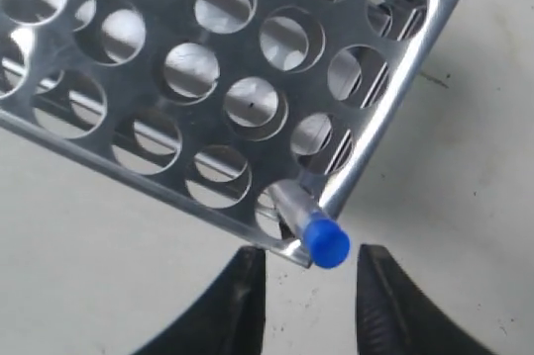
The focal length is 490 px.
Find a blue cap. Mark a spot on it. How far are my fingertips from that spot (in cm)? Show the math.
Where the fingertips would meet: pixel (313, 280), depth ≈ 12.0 cm
Blue cap: pixel (327, 242), depth ≈ 13.6 cm
Ahead = object depth − fingertip depth = 13.6 − 12.0 = 1.6 cm
Right of the fingertips ≈ 0.4 cm
Down from the fingertips ≈ -0.6 cm
Straight-line distance = √(ahead² + right² + down²) = √(1.6² + 0.4² + (-0.6)²) = 1.8 cm
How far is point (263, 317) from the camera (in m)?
0.11
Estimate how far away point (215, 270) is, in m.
0.26
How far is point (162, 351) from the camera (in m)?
0.07
